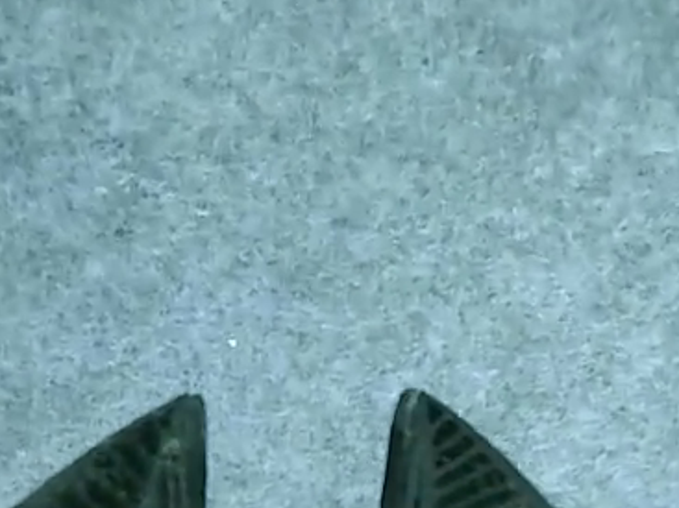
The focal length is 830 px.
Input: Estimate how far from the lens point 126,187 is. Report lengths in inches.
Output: The depth is 7.5in.
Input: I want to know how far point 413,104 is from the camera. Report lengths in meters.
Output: The camera is 0.201m from point 413,104.
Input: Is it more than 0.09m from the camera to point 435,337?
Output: Yes
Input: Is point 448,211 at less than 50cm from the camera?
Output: Yes
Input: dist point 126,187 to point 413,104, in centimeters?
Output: 7.0cm or so.
